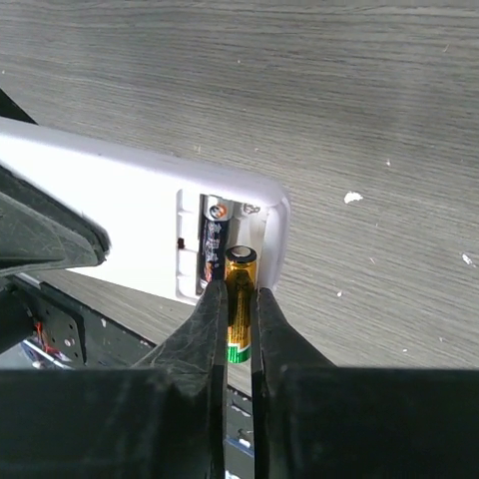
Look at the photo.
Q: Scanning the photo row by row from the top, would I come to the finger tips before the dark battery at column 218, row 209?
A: no
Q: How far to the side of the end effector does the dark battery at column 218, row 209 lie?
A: 7 mm left
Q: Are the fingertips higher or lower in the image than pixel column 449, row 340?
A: higher
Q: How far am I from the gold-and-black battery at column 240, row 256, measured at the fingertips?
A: 17 mm
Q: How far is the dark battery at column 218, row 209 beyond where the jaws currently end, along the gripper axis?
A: 11 mm
